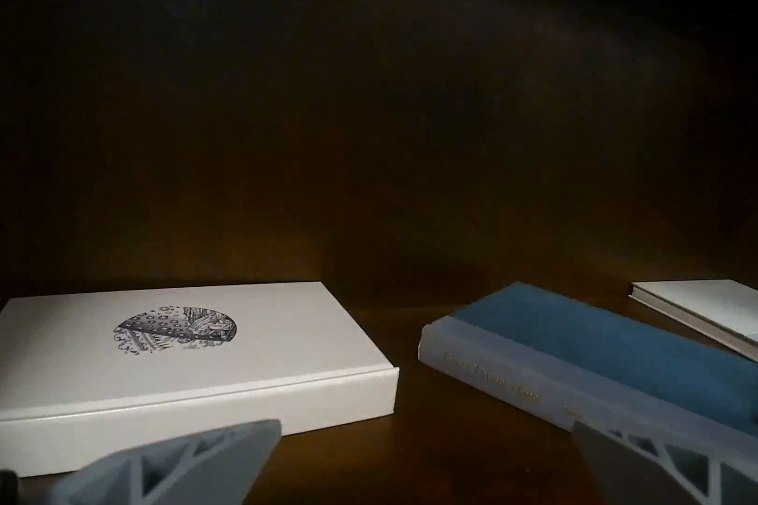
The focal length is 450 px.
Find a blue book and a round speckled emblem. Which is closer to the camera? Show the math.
Blue book: pixel (569, 361), depth ~ 30.9 cm
Round speckled emblem: pixel (187, 329), depth ~ 27.9 cm
Compare the depths: 27.9 < 30.9
Answer: round speckled emblem
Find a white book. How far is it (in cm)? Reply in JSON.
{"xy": [71, 380], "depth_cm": 21.1}
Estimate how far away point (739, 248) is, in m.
0.652
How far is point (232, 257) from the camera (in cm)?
35.8
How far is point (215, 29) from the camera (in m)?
0.288
